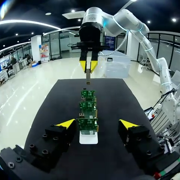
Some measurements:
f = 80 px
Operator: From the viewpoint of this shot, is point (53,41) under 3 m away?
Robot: Nope.
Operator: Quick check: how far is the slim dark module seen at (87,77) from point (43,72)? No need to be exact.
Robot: About 3.9 m.
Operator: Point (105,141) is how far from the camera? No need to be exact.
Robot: About 0.3 m.
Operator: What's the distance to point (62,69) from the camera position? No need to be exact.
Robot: About 3.4 m.
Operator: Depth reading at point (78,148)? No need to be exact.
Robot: About 0.3 m.
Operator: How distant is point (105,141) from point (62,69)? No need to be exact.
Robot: About 3.6 m.
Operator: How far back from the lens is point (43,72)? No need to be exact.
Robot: About 3.3 m.
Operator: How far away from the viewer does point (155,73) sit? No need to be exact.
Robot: About 3.3 m.
